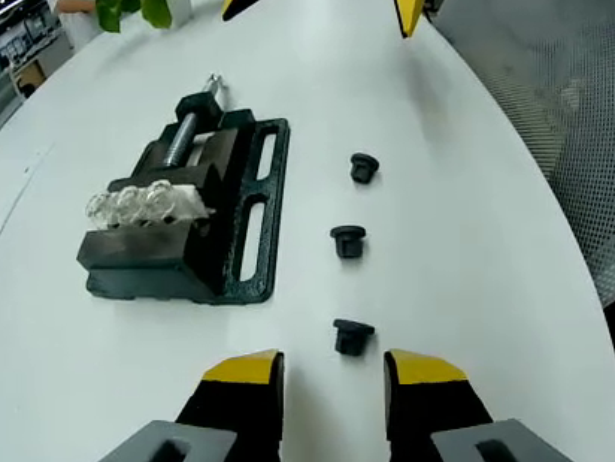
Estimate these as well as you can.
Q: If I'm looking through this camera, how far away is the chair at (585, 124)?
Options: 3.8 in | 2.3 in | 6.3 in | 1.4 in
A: 6.3 in
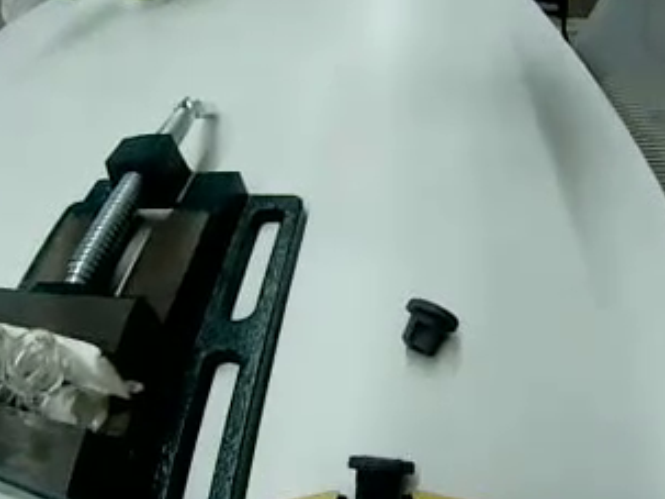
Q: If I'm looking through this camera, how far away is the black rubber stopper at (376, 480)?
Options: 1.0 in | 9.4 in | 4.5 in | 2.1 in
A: 4.5 in
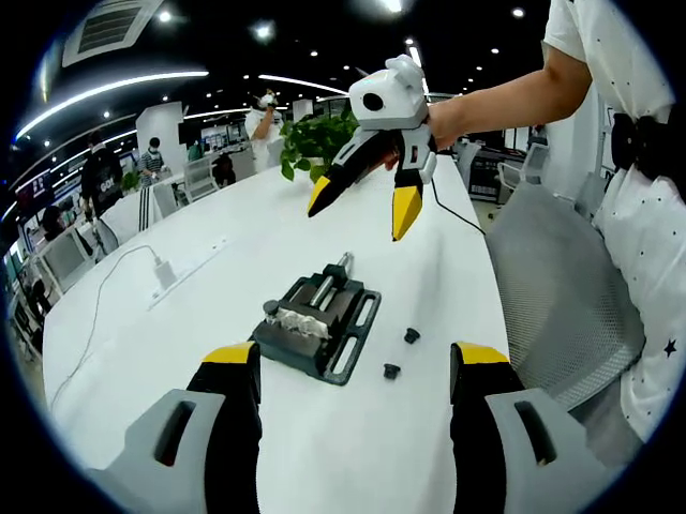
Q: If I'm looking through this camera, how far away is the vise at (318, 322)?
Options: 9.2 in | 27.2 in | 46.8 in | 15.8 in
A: 9.2 in
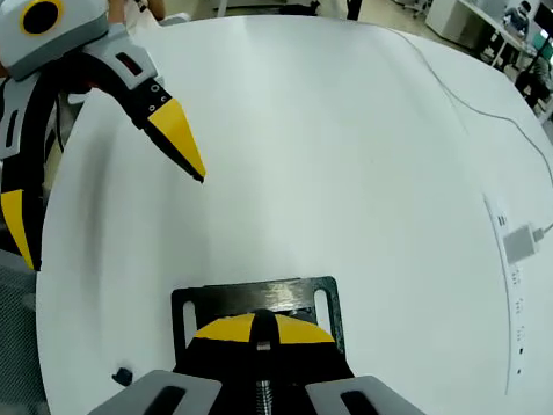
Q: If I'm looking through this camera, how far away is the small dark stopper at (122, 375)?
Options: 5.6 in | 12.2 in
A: 5.6 in
